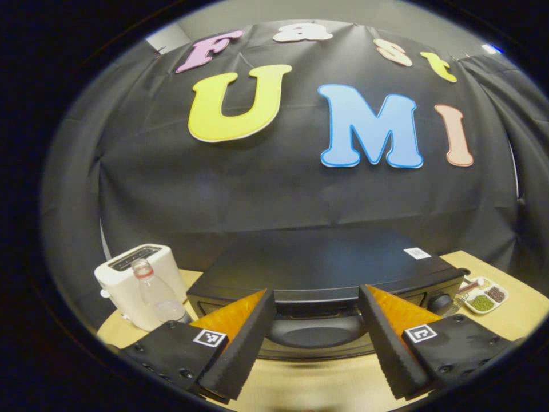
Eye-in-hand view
1. For this image, is the black electric oven located at (x=321, y=262) less than 39 cm away from the camera?
A: Yes
B: No
A: Yes
2. Compute the depth of the point at (x=438, y=311) in camera coordinates.
A: 7.5 cm
B: 11.3 cm
C: 5.0 cm
B: 11.3 cm
3. Compute the depth of the point at (x=216, y=151) in camera coordinates.
A: 69.3 cm
B: 34.6 cm
C: 49.0 cm
C: 49.0 cm
4. Please give distance of the point at (x=438, y=311) from the black electric oven located at (x=321, y=262).
A: 26.1 cm
B: 17.8 cm
B: 17.8 cm
5. Need depth of the point at (x=167, y=256) from the camera.
A: 38.7 cm
B: 19.3 cm
A: 38.7 cm
